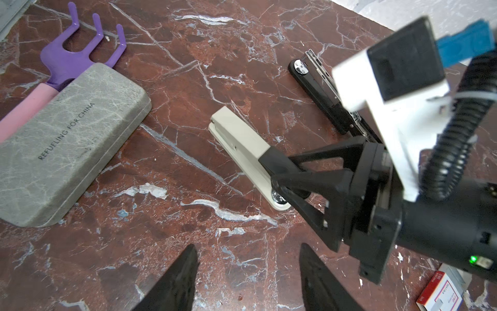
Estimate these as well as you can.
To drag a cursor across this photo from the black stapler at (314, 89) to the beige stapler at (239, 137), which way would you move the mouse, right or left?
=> left
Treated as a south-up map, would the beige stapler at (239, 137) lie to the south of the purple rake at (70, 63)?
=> no
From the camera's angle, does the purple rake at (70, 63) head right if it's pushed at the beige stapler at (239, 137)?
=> yes
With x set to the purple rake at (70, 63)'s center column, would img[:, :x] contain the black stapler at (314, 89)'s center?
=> no
